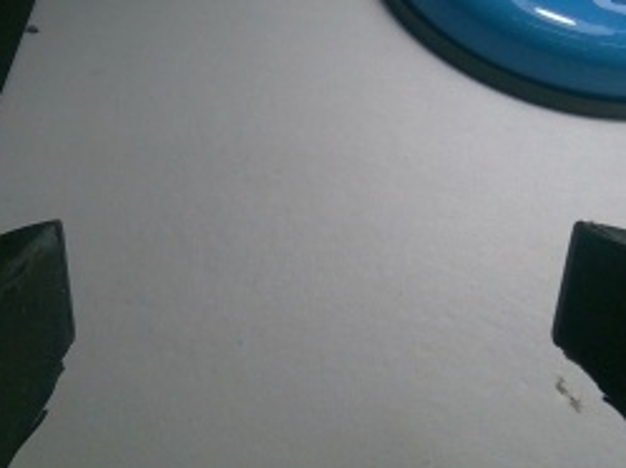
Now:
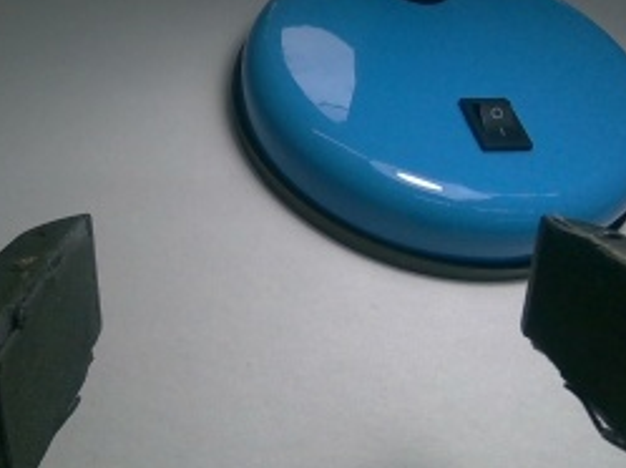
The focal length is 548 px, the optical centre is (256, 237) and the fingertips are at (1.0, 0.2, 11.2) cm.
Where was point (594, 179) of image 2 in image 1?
out of view
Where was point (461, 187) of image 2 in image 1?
[594, 24]
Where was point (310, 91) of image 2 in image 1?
out of view
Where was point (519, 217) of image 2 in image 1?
out of view
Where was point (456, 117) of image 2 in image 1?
out of view
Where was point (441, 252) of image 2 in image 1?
[571, 87]
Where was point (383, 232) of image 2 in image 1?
[517, 67]
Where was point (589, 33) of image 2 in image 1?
out of view
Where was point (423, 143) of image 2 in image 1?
out of view
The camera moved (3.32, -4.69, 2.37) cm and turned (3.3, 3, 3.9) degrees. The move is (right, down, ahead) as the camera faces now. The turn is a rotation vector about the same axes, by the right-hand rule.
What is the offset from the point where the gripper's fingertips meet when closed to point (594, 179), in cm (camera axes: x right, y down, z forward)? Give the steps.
Match in image 1: out of view, so can't triangulate
Depth ≈ 15.1 cm
Right of the camera = (x - centre x) × depth / focal length = (594 - 256) × 15.1 / 548 = 9.3 cm
Down from the camera = (y - centre y) × depth / focal length = (179 - 237) × 15.1 / 548 = -1.6 cm
From the fingertips = (right, down, depth) - fingertips = (9.3, -1.6, 15.1) - (1.0, 0.2, 11.2) = (8.3, -1.8, 3.9) cm
Would closing now pinch that exact spot? no
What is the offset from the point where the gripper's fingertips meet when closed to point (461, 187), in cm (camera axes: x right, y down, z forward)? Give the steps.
Match in image 1: (594, 24)
Lens distortion: small
Corrected for the turn = (594, 24) rotated by (-3.3, -3, -3.9) degrees = (536, 45)
Disparity in y = 45 - 187 = -142 px
Pixels from centre = 45 - 237 = -192 px
Depth = (focal length × move down - pixels from centre × move ahead) / disparity = (548 × (-4.69) - (-192) × 2.37) / (-142) = (-2570.12 - (-455.04)) / (-142) = -2115.08 / (-142) = 14.9 cm
Right of the camera = (x - centre x) × depth / focal length = (461 - 256) × 14.9 / 548 = 5.6 cm
Down from the camera = (y - centre y) × depth / focal length = (187 - 237) × 14.9 / 548 = -1.4 cm
From the fingertips = (right, down, depth) - fingertips = (5.6, -1.4, 14.9) - (1.0, 0.2, 11.2) = (4.6, -1.6, 3.7) cm
Would closing now pinch that exact spot? no
